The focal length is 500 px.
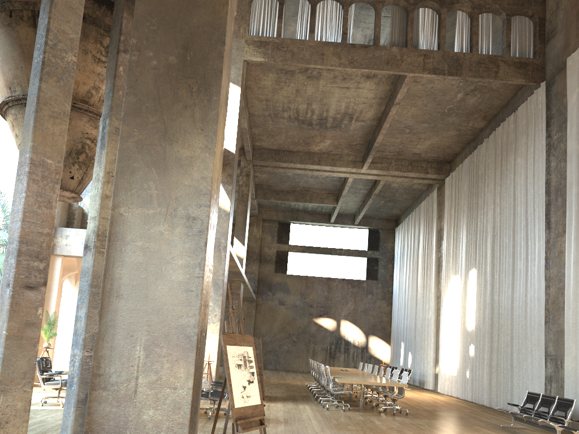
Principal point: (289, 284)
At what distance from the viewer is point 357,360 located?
28784 millimetres

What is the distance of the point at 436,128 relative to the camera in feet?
57.2

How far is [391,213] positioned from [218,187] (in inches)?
926

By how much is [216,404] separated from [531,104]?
1142cm

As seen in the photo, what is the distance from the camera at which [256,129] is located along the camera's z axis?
18569 millimetres

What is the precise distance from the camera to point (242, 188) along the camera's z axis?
20.1 m

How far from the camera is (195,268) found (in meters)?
5.42

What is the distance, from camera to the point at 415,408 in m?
13.6

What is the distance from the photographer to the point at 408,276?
25.1 m

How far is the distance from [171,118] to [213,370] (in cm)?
755

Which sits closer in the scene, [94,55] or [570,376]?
[94,55]

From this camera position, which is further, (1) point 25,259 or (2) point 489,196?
(2) point 489,196

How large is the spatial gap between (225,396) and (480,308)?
32.4ft

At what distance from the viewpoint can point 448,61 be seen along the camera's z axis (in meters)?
13.1

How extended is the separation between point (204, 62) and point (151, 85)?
67 cm

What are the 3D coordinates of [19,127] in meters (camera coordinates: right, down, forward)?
(-4.23, -2.46, 7.79)

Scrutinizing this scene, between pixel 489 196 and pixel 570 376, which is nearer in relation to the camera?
pixel 570 376

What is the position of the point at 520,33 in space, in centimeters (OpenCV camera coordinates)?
(637, -692, 1371)

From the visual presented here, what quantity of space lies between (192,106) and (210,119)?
259 mm

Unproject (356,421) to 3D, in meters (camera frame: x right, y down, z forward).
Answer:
(1.38, 2.83, 10.26)

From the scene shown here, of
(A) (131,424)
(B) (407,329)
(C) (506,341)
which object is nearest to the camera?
(A) (131,424)

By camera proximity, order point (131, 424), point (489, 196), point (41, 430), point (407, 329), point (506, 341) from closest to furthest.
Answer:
point (131, 424)
point (41, 430)
point (506, 341)
point (489, 196)
point (407, 329)

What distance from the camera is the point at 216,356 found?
39.6ft
